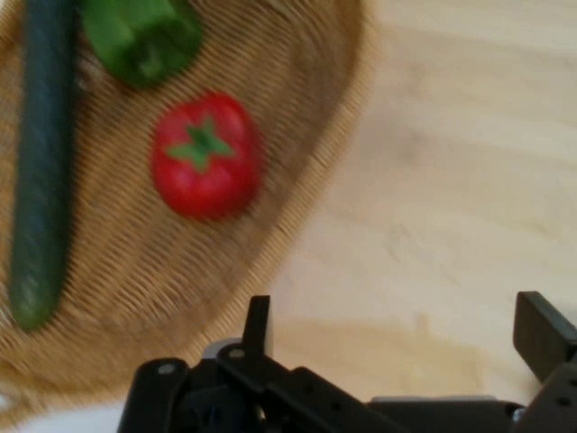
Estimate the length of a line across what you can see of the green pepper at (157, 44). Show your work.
Physical size ≈ 7.3 cm
Endpoints: (89, 44), (200, 44)
Size in the image = 200 - 89 = 111 px
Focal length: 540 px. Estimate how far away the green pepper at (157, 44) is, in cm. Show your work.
Distance = focal length * physical size / size in the image = 540 * 7.3 / 111 = 35.5 cm
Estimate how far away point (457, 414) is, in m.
0.107
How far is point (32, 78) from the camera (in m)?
0.371
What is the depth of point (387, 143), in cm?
37.0
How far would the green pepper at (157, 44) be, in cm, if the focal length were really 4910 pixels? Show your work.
Distance = focal length * physical size / size in the image = 4910 * 7.3 / 111 = 322.9 cm
